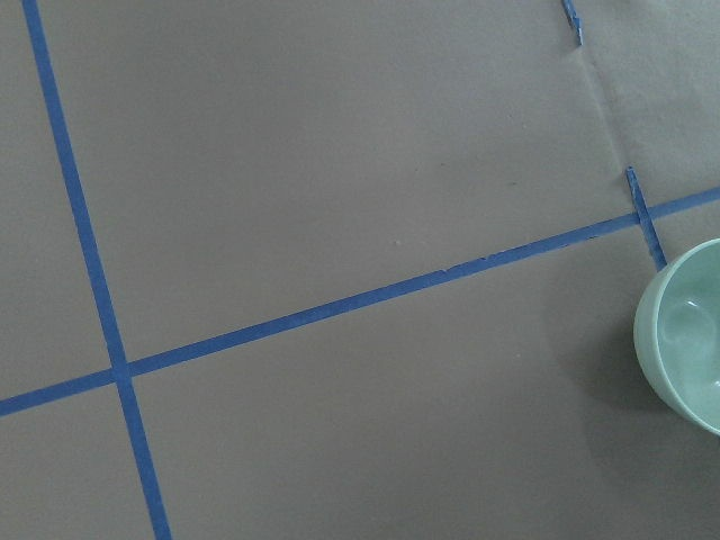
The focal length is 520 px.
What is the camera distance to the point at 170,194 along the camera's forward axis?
37.2 centimetres

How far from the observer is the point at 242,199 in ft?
1.24

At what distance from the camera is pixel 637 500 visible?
0.38 metres

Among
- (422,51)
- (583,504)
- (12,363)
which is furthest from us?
(422,51)

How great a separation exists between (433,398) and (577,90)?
269 millimetres

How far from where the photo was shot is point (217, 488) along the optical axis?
0.35 meters

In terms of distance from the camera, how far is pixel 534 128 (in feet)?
1.34

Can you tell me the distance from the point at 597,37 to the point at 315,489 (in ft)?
1.36

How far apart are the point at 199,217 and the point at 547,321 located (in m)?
0.27

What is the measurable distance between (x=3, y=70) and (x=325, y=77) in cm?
22.9

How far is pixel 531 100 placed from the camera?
0.41 m

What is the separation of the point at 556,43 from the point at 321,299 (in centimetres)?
28.1

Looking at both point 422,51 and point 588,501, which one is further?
point 422,51

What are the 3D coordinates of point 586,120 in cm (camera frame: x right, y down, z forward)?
(18.0, -12.1, 41.5)

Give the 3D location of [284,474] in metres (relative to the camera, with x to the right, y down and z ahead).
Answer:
(-0.052, 0.136, 0.355)

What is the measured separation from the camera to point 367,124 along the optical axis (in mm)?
395

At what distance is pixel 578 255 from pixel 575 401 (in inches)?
4.28

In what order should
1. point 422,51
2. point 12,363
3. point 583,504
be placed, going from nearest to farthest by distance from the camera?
point 12,363
point 583,504
point 422,51

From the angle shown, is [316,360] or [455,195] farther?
[455,195]

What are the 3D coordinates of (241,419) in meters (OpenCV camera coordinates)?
(-0.081, 0.099, 0.357)

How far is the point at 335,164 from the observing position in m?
0.39

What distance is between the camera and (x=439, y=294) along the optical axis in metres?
0.38

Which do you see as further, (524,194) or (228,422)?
(524,194)
